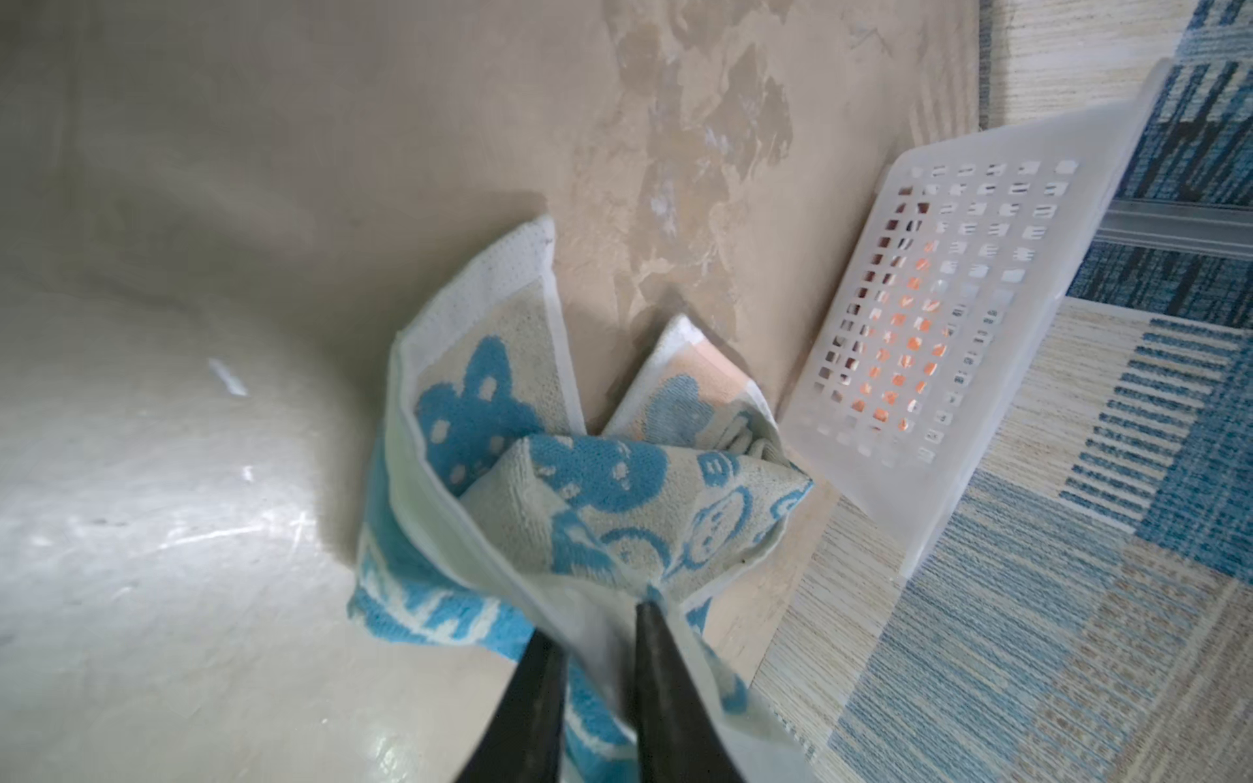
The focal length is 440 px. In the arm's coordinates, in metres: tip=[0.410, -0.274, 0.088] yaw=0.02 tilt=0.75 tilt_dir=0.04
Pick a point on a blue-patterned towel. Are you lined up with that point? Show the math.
Blue-patterned towel: pixel (485, 449)
Going straight down, the gripper lands at: (468, 495)
Offset right in the image ≈ 0.010 m
Offset up in the image ≈ 0.009 m
Image right, in the arm's axes = (cos(yaw), sin(yaw)) = (cos(0.02), sin(0.02)) = (1.000, 0.020)
Image up, in the arm's axes = (-sin(yaw), cos(yaw)) = (-0.020, 1.000)
Move = offset right × image right + offset up × image up = 0.010 × (1.000, 0.020) + 0.009 × (-0.020, 1.000) = (0.010, 0.009) m
Goal = tip + move = (0.410, -0.274) + (0.010, 0.009) = (0.420, -0.265) m
Distance to move = √(0.010² + 0.009²) = 0.013 m
Lined up (within 0.02 m)? 0.013 < 0.02, so yes
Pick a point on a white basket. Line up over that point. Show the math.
White basket: pixel (989, 205)
Going straight down, the gripper lands at: (468, 495)
Offset right in the image ≈ 0.286 m
Offset up in the image ≈ 0.063 m
Image right, in the arm's axes = (cos(yaw), sin(yaw)) = (cos(0.02), sin(0.02)) = (1.000, 0.020)
Image up, in the arm's axes = (-sin(yaw), cos(yaw)) = (-0.020, 1.000)
Move = offset right × image right + offset up × image up = 0.286 × (1.000, 0.020) + 0.063 × (-0.020, 1.000) = (0.285, 0.069) m
Goal = tip + move = (0.410, -0.274) + (0.285, 0.069) = (0.695, -0.205) m
Distance to move = √(0.285² + 0.069²) = 0.293 m
Lined up before the move (within 0.02 m)? 0.293 ≥ 0.02, so no
